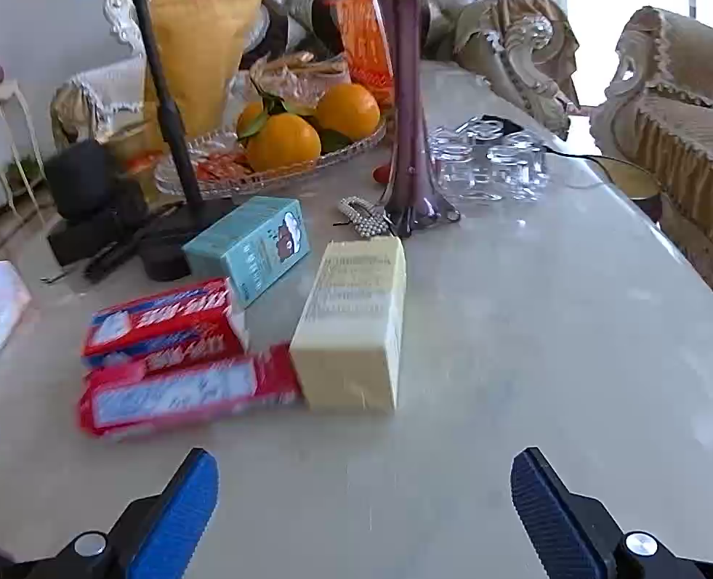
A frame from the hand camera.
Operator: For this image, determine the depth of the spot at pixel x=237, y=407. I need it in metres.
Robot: 0.228 metres.
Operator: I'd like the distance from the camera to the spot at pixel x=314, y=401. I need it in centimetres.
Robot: 22.3 centimetres.
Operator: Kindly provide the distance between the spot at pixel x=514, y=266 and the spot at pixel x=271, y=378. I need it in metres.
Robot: 0.194 metres.
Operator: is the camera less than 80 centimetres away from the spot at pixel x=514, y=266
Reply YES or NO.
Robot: YES.
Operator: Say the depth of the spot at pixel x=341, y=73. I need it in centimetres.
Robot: 71.0 centimetres.
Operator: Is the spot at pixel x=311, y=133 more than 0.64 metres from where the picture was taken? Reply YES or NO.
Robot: NO.
